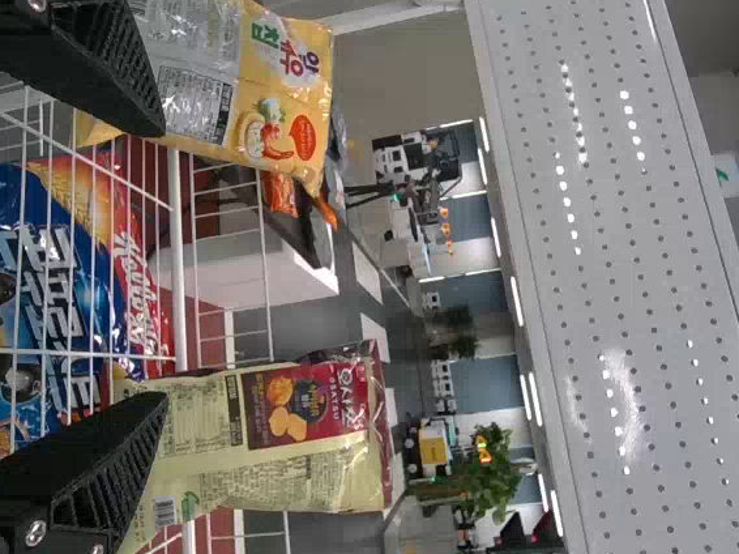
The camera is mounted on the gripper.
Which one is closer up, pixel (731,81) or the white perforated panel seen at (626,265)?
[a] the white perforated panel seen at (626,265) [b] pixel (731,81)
[a] the white perforated panel seen at (626,265)
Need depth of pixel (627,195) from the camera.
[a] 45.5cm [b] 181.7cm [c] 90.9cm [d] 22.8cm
[a] 45.5cm
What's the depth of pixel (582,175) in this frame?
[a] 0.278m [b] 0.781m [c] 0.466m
[c] 0.466m
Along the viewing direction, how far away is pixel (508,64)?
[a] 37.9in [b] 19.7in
[b] 19.7in
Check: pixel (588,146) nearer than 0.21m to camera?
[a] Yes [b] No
[b] No
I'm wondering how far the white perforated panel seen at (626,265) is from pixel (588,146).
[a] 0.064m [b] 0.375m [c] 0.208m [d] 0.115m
[d] 0.115m
